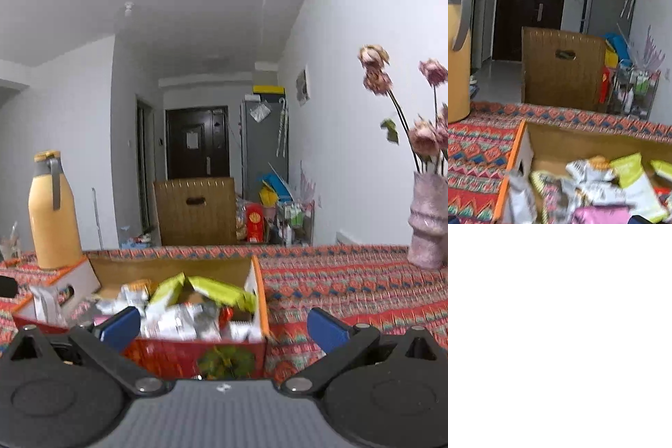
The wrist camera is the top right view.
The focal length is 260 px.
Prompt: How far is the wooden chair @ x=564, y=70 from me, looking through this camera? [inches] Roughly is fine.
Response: about 46 in

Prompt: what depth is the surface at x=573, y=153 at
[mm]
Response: about 434 mm

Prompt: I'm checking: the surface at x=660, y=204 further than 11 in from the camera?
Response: yes

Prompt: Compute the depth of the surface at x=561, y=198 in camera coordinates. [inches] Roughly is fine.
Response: about 13 in

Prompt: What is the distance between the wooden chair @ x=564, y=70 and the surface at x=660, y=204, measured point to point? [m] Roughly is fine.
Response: about 0.90 m

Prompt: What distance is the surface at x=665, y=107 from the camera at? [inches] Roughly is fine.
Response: about 74 in

